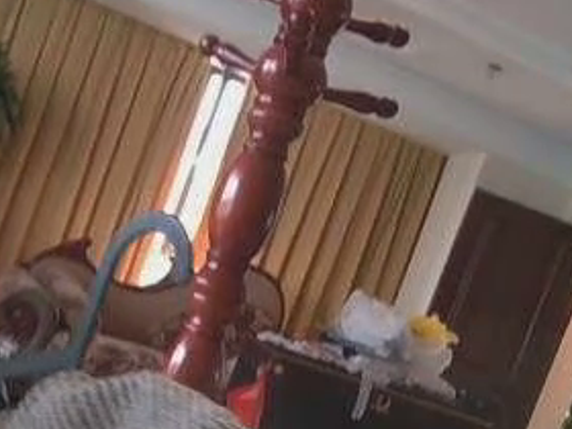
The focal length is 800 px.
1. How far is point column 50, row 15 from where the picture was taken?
16.2 ft
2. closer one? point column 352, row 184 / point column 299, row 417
Point column 299, row 417
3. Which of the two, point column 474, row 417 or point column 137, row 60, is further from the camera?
Point column 137, row 60
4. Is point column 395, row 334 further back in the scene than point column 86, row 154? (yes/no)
No
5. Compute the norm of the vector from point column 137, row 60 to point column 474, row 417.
10.0 ft
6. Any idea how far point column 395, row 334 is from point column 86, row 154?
8.0 ft
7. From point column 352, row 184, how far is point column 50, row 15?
7.3 ft
